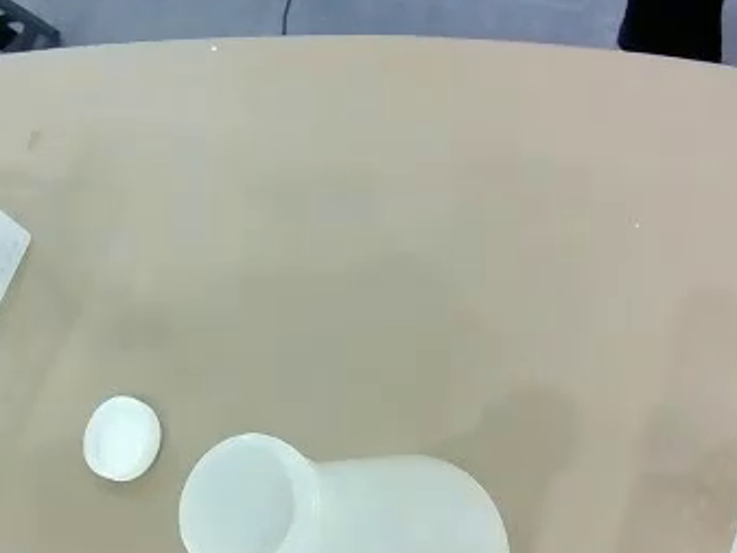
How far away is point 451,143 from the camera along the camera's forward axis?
1.536 feet

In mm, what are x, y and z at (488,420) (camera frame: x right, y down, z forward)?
(61, 71, 389)

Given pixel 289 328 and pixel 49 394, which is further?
pixel 49 394

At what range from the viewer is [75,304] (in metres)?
0.54

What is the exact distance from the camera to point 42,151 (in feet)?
2.06

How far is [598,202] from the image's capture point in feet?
1.36

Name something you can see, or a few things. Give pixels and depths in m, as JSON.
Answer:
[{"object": "white round cap", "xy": [123, 436], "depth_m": 0.459}, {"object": "empty translucent conical flask", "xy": [351, 538], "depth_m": 0.237}]

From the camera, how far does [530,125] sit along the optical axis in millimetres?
453

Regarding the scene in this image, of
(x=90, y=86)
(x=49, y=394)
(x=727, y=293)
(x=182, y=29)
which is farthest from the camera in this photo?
(x=182, y=29)

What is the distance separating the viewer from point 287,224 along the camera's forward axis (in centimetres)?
49.0

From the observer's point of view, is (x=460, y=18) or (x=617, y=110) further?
(x=460, y=18)

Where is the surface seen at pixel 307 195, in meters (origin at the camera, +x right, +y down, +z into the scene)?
(-0.037, -0.051, 0.494)

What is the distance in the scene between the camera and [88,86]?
64.0 cm

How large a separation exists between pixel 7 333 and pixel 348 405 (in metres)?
0.29

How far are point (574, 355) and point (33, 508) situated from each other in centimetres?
35.4

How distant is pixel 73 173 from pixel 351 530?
0.46 metres

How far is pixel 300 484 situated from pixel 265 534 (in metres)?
0.02

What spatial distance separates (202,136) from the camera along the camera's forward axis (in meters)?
0.55
